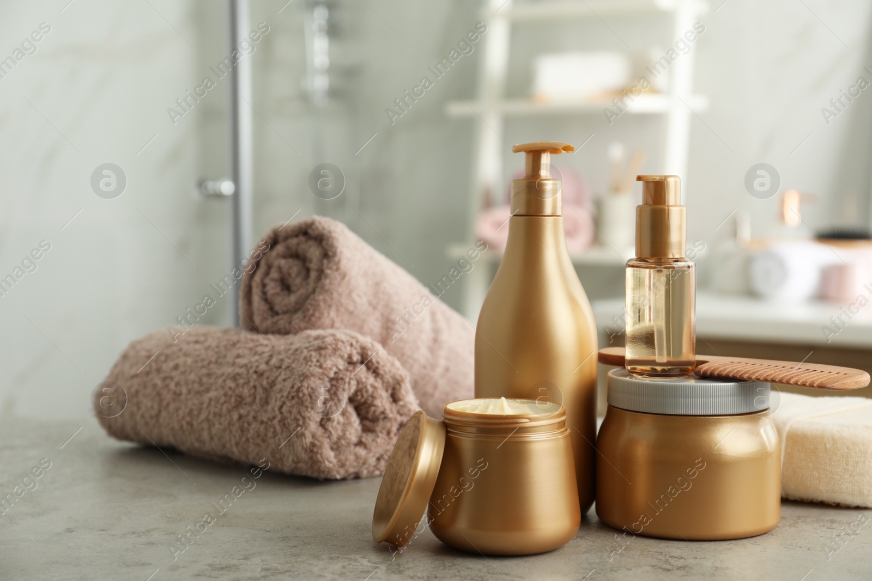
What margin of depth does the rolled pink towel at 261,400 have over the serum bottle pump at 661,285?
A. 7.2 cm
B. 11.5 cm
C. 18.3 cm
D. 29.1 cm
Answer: B.
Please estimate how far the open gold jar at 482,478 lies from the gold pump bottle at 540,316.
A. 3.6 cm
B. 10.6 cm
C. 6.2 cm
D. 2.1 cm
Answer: B.
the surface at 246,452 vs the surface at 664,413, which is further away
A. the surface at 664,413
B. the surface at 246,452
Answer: B.
